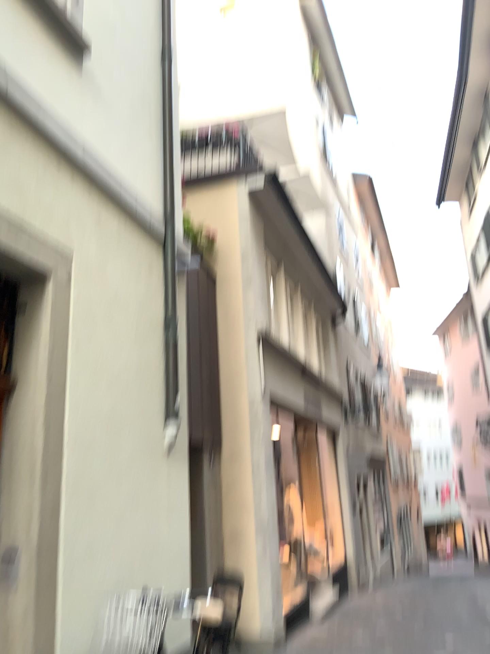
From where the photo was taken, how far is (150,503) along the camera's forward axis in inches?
154

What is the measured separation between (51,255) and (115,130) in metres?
1.55

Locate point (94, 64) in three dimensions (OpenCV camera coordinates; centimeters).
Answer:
(-112, -192, 403)

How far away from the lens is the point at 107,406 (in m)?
3.53

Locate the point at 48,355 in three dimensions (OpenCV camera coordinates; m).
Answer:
(-1.11, 0.17, 3.08)

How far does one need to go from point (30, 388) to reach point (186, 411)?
1830mm

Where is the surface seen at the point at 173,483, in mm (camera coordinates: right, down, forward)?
(-577, 1255, 4355)

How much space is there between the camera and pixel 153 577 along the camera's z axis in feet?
12.5

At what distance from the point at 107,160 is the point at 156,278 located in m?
1.05

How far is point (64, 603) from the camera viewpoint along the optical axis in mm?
2822

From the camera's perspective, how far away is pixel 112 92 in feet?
13.9

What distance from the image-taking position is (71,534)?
118 inches

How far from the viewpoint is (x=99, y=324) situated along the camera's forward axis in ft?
11.8

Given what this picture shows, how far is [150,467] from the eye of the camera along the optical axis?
401 cm

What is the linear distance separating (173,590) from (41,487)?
5.67 feet

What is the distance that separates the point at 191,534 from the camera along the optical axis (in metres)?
4.42

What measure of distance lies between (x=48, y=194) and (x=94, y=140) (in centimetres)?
85
